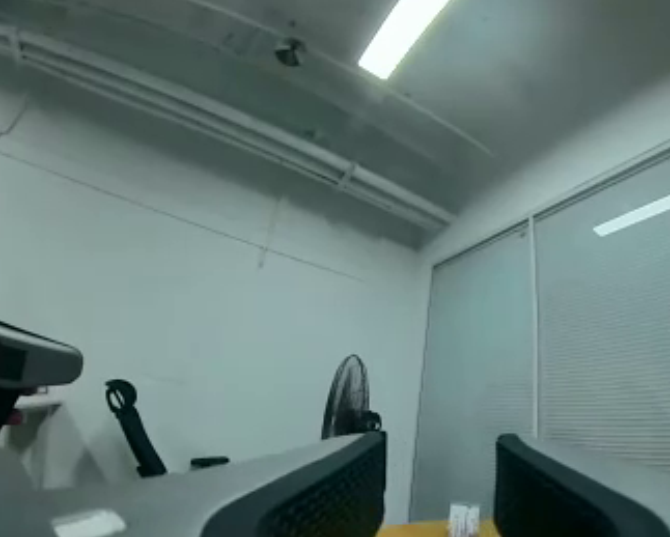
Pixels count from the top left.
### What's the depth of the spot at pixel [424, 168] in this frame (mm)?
2787 millimeters.

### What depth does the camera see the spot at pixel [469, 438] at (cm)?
153.2 centimeters.

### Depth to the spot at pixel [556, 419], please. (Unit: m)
1.056 meters.

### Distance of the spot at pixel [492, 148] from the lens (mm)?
2138 millimeters.

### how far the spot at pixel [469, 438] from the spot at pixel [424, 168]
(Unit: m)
2.294 meters.

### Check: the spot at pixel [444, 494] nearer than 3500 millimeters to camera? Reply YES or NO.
YES.

